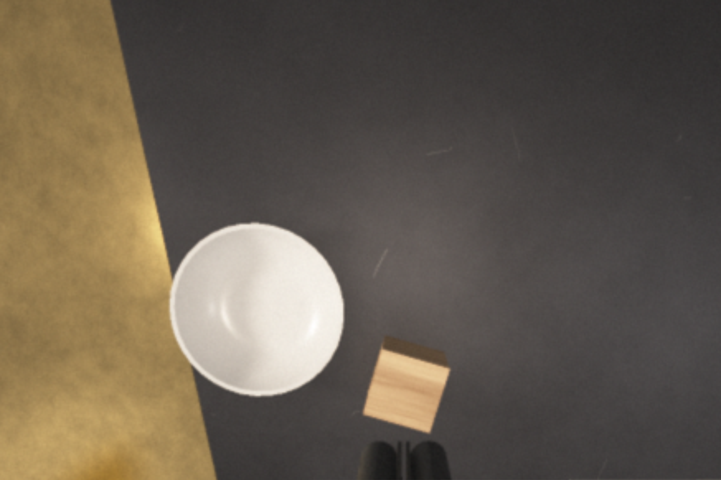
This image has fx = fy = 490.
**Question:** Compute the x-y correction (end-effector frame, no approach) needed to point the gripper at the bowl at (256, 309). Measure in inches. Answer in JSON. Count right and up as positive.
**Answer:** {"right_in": -4.1, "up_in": 0.7}

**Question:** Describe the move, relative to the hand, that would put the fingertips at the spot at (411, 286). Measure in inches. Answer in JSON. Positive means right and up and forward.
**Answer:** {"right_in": 0.3, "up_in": 1.3, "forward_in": 8.4}

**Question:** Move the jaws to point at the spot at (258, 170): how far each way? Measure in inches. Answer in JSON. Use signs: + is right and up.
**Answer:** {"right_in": -3.9, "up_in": 4.5}

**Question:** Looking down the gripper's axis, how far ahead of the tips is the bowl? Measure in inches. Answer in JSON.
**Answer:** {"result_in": 8.3}

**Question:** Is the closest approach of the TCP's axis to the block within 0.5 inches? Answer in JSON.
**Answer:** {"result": false}

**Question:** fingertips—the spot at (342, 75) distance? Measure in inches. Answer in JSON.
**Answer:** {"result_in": 10.9}

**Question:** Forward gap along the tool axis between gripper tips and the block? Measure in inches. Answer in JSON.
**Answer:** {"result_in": 6.7}

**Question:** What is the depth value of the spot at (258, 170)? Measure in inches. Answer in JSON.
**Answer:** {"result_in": 13.2}

